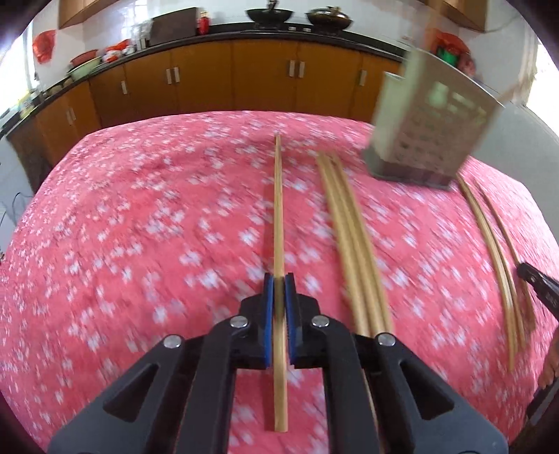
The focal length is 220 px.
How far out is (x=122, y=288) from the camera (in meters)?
0.11

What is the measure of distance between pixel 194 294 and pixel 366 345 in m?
0.10

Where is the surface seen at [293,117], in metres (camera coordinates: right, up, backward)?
(0.022, 0.159, -0.278)

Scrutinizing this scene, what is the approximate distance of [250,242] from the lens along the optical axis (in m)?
0.15

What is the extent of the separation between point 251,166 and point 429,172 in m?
0.20

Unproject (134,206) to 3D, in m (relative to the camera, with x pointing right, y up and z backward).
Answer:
(-0.127, 0.019, -0.159)

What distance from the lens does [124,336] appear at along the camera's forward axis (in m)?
0.10

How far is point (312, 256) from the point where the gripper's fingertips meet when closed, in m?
0.03

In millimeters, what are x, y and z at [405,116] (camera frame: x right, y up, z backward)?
(113, 99, -146)

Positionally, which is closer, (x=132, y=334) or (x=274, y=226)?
(x=132, y=334)

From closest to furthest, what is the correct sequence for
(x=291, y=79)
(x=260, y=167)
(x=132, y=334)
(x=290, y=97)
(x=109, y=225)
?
(x=132, y=334) < (x=109, y=225) < (x=260, y=167) < (x=291, y=79) < (x=290, y=97)

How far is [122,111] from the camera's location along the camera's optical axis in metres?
1.09

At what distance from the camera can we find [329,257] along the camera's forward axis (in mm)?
144

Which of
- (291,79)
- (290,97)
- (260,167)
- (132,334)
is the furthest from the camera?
(290,97)

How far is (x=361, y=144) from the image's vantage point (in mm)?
245

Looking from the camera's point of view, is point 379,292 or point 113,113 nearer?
point 379,292

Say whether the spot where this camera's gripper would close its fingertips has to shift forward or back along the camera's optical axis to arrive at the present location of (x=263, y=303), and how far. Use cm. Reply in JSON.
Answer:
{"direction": "back", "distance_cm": 4.3}

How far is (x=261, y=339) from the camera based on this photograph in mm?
68

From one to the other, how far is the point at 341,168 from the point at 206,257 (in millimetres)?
154

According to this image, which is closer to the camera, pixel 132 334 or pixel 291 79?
pixel 132 334

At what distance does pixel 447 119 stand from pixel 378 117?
2.96 inches

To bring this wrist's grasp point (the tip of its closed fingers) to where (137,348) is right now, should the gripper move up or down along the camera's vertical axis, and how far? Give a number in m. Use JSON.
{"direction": "down", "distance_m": 0.037}

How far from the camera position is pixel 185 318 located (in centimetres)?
11.1

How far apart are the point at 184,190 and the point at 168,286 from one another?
88mm

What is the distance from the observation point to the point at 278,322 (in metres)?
0.11

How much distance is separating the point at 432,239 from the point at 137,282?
239 millimetres

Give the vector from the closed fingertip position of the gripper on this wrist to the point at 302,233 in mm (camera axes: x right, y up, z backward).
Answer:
(18, 31, -24)
